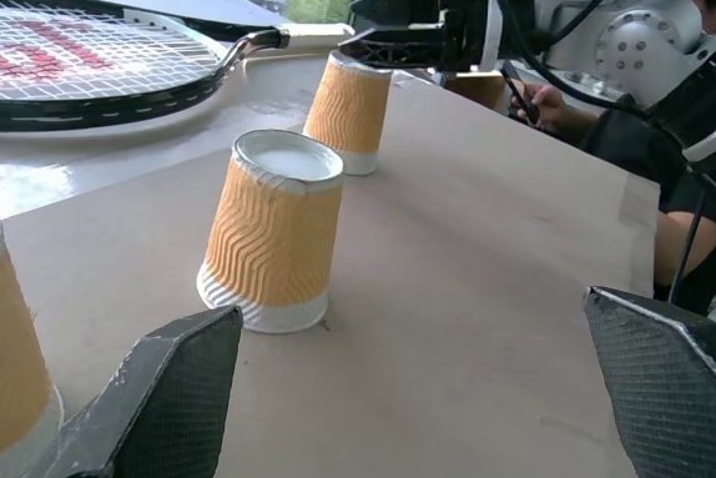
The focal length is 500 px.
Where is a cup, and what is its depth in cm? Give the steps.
Position in the image: (266, 263)
Endpoints: (252, 328), (304, 136)
Span in pixels = √((304 - 252)² + (328 - 136)²) = 199 px
Actual span ≈ 9.9 cm
Depth = focal length · actual span / span in pixels = 500 · 9.9 / 199 = 24.9 cm
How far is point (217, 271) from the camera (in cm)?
24.1
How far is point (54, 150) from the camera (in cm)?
32.7
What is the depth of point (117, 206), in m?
0.298
